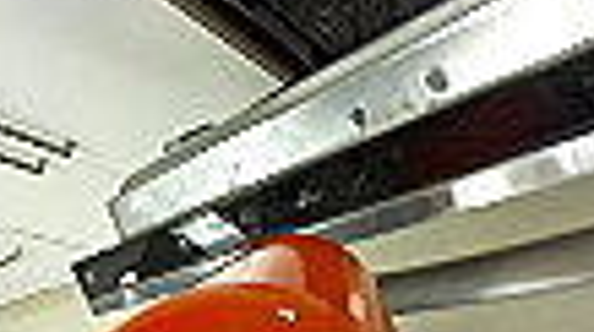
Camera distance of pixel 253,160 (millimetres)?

275 mm from the camera.

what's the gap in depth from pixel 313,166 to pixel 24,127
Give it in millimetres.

My estimate is 612 mm.

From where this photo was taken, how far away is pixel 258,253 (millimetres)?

182 mm from the camera.

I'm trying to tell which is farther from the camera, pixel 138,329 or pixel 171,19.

I think pixel 171,19.

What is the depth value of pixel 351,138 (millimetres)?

Approximately 237 mm.

